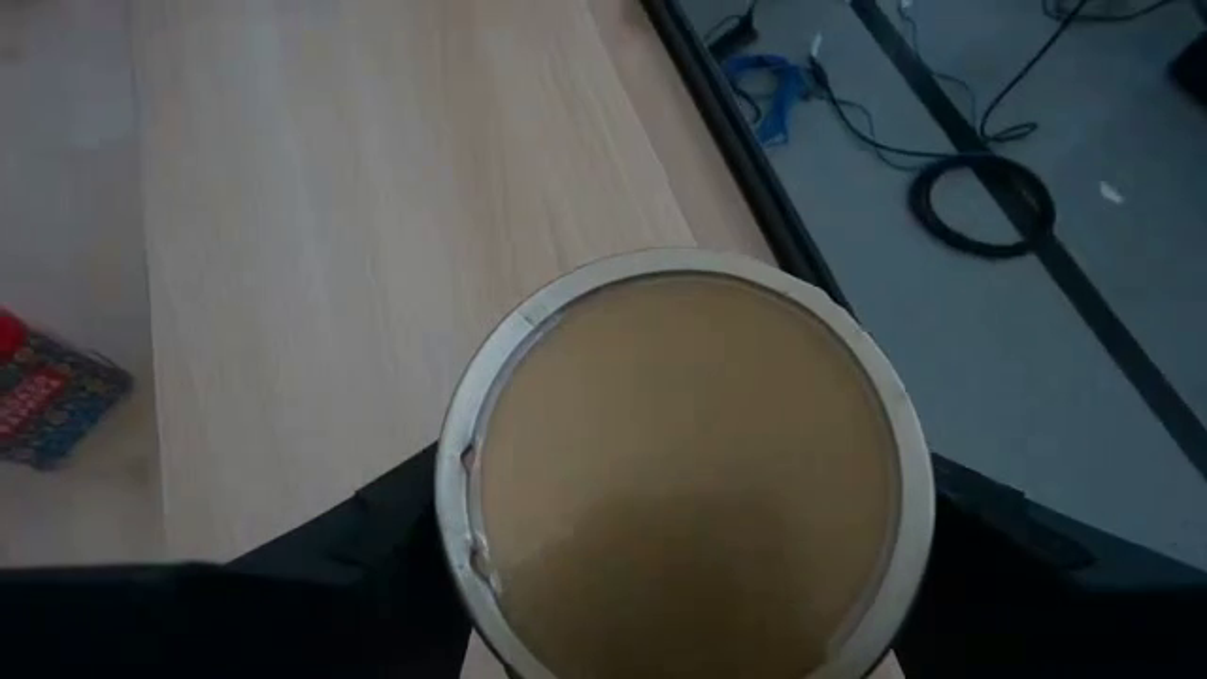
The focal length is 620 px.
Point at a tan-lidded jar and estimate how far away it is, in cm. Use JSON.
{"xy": [685, 468], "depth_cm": 8.1}
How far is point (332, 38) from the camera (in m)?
0.27
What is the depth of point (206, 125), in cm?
25.3
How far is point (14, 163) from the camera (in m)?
0.42
